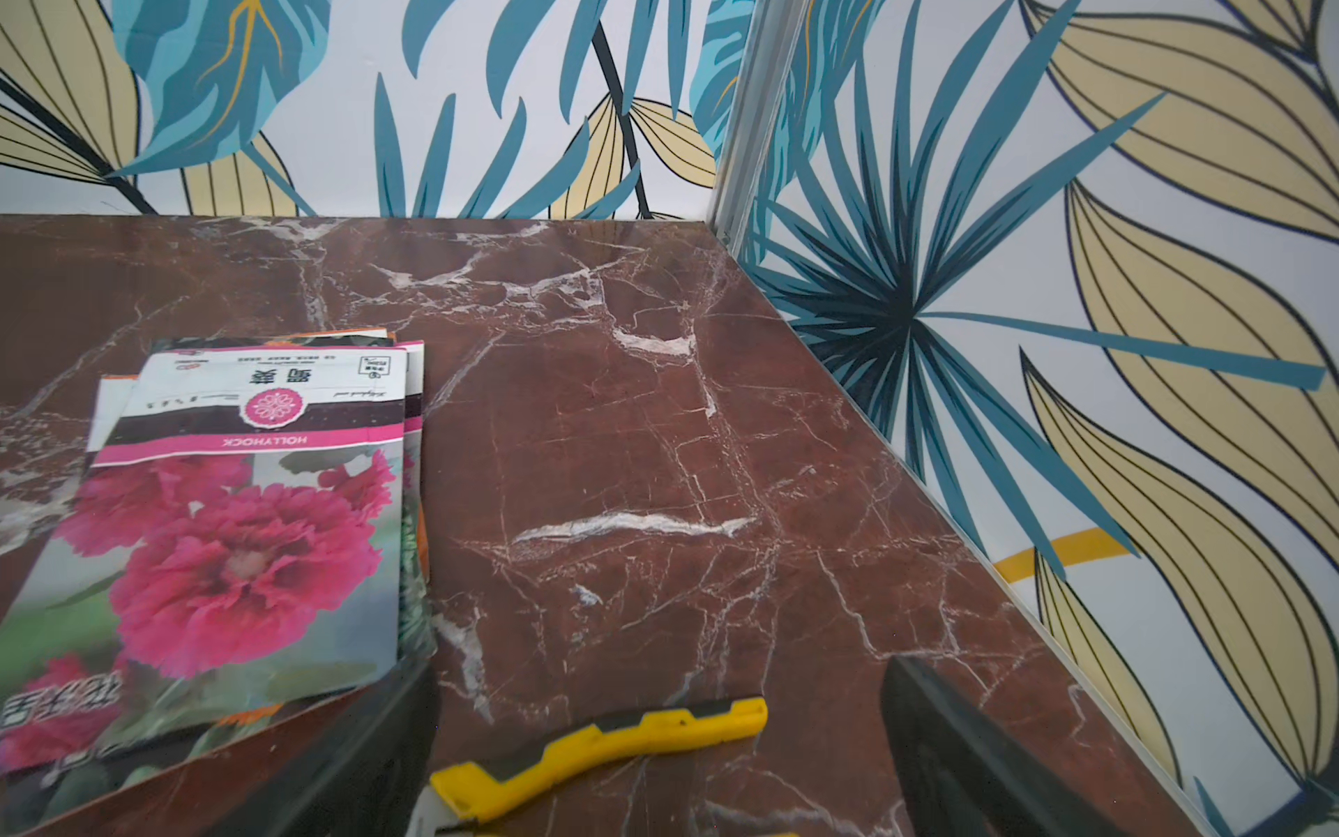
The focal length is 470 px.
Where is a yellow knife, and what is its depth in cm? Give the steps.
Position in the image: (602, 746)
Edges: (443, 802), (762, 699)
Size in pixels = sqrt((762 - 443)^2 + (802 - 699)^2) = 335 px
True size: about 11.8 cm
Depth = focal length * true size / size in pixels = 470 * 11.8 / 335 = 16.6 cm
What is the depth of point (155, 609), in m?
0.169
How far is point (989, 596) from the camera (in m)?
0.259
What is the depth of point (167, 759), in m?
0.150
